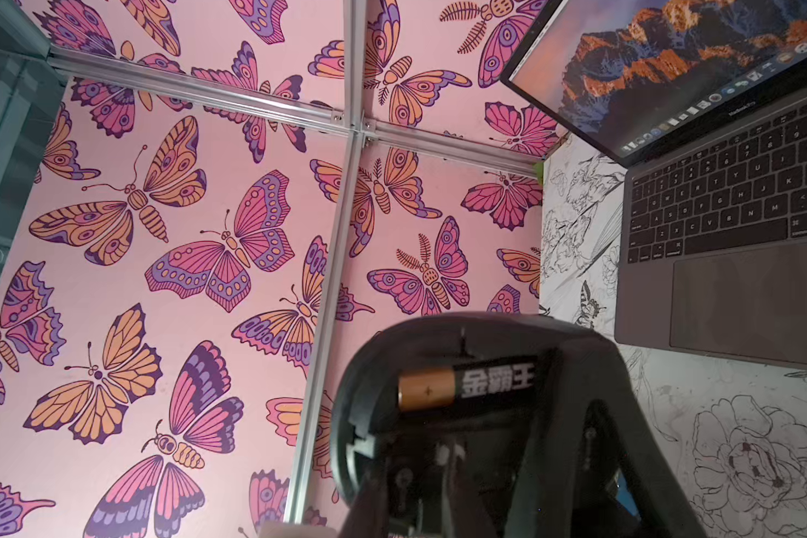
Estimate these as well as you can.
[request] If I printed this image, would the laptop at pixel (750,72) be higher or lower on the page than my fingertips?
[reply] higher
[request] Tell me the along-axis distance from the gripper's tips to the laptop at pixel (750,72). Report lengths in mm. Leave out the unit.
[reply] 286
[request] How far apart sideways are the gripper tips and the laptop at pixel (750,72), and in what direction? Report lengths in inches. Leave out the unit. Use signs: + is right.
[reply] 11.0
